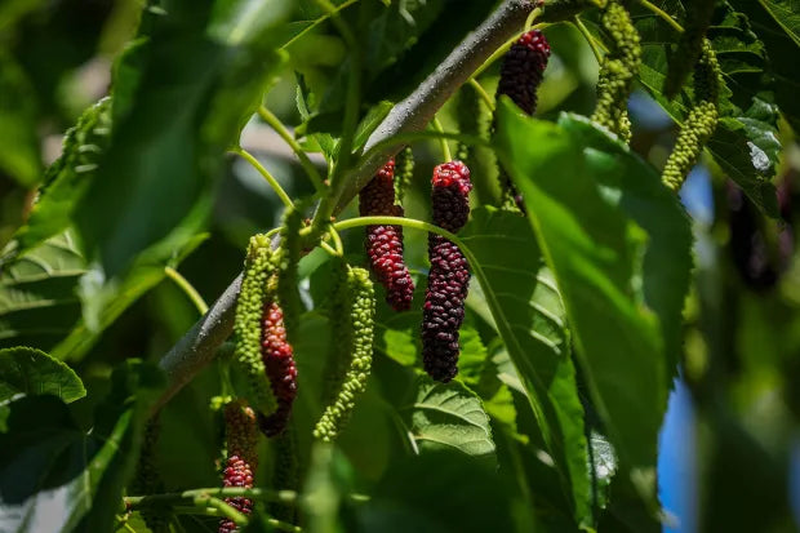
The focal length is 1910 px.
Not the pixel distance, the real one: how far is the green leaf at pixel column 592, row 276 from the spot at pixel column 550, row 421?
88 millimetres
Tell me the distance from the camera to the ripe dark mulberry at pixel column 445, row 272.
662 millimetres
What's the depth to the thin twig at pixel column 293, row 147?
676 millimetres
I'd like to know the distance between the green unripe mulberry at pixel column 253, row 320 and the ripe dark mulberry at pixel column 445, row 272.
88 millimetres
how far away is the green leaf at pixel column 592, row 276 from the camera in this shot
564 millimetres
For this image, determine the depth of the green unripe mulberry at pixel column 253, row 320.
600 millimetres
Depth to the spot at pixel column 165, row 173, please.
531 millimetres
